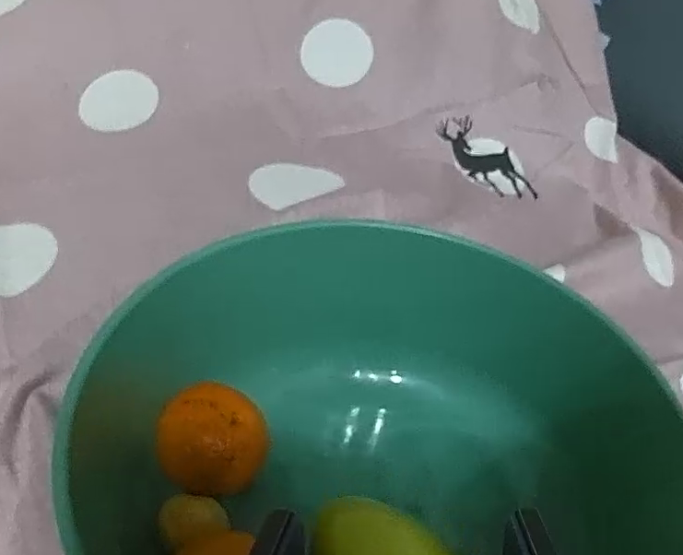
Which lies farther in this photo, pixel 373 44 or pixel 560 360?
pixel 373 44

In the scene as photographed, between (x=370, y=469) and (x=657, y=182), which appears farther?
(x=657, y=182)

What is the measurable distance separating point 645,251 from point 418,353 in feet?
0.973

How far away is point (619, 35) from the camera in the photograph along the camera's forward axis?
61.3 cm

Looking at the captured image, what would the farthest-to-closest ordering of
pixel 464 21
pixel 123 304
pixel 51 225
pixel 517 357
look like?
1. pixel 464 21
2. pixel 51 225
3. pixel 517 357
4. pixel 123 304

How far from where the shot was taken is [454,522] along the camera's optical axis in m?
0.213

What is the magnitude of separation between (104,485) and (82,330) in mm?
132

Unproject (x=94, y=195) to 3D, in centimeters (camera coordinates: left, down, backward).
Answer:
(16.7, -6.0, -35.7)

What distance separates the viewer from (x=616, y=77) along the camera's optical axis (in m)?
0.591

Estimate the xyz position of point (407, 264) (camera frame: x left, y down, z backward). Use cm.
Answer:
(-2.8, -0.6, -24.1)

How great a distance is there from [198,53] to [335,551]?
468 millimetres

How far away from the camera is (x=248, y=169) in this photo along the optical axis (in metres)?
0.409

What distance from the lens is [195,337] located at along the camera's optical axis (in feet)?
0.692

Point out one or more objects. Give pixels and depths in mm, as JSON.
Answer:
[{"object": "orange", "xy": [213, 436], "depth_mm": 191}, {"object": "wide green bowl", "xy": [600, 356], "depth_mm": 209}, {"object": "pink cloth", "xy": [231, 52], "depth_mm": 483}, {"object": "smaller yellowish fruit", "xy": [192, 519], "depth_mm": 175}]

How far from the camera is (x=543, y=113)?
525mm

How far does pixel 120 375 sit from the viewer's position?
174mm

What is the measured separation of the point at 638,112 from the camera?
57.3 cm

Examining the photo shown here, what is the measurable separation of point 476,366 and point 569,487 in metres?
0.069
